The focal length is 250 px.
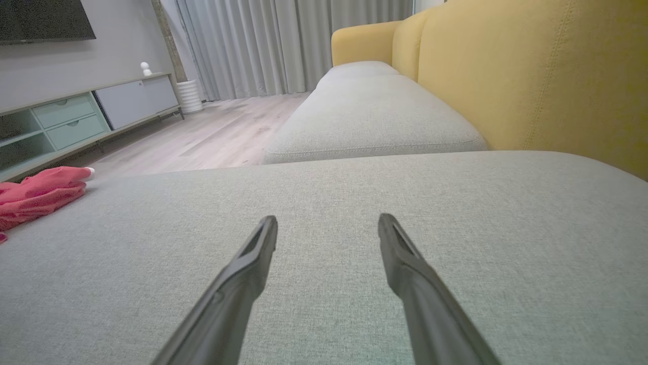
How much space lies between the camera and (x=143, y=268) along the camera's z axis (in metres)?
0.237

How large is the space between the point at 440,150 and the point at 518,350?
0.474m

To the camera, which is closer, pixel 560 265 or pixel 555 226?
pixel 560 265

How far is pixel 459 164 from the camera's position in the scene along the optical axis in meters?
0.360

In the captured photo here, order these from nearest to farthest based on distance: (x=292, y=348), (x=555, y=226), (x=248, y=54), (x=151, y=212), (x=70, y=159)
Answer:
(x=292, y=348)
(x=555, y=226)
(x=151, y=212)
(x=70, y=159)
(x=248, y=54)

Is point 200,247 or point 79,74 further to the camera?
point 79,74

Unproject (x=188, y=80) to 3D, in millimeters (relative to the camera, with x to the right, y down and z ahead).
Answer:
(-1807, -1634, 3278)

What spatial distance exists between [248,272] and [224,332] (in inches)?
0.77

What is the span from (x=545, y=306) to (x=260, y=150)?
1659 millimetres

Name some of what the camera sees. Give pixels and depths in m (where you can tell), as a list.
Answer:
- low cabinet (76, 116): 1.756 m
- garment (40, 195)

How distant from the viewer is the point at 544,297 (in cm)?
17.0

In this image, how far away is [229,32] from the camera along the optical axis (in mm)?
3322

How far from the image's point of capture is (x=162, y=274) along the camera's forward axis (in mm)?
228

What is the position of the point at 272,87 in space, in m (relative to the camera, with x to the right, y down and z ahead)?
(-0.753, -1.674, 3.615)

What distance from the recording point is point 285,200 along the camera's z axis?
30.8cm

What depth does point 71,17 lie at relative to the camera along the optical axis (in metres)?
1.903

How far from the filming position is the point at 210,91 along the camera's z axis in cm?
377.5

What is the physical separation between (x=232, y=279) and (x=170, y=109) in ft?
10.620
